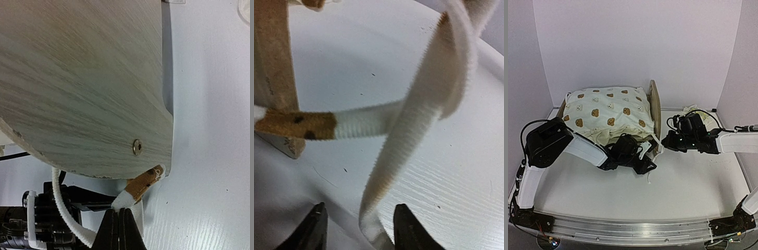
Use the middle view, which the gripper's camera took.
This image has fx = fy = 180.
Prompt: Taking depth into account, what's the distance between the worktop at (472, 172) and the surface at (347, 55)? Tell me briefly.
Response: About 7.2 inches apart.

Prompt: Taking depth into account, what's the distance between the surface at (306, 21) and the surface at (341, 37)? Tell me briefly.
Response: About 2.6 inches apart.

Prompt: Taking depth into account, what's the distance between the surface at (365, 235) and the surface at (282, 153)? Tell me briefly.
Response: About 3.3 inches apart.

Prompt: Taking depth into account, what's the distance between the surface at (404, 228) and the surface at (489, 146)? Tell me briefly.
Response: About 6.2 inches apart.

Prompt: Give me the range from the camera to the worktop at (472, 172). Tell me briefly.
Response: Approximately 6.1 inches.

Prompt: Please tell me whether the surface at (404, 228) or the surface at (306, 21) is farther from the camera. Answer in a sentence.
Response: It's the surface at (306, 21).

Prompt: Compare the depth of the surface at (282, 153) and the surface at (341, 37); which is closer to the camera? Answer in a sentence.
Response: The surface at (282, 153) is in front.

